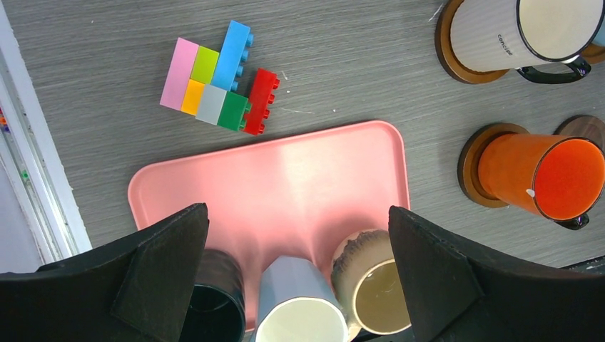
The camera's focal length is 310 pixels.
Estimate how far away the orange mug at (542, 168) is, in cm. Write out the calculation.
Real size ~ 8.0 cm
Edges: (526, 209), (557, 135)
Size in the image = sqrt((557 - 526)**2 + (209 - 135)**2) = 80 px
Distance = focal length * real size / size in the image = 310 * 8.0 / 80 = 31.0 cm
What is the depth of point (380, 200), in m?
0.379
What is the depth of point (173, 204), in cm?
33.7
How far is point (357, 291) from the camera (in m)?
0.296
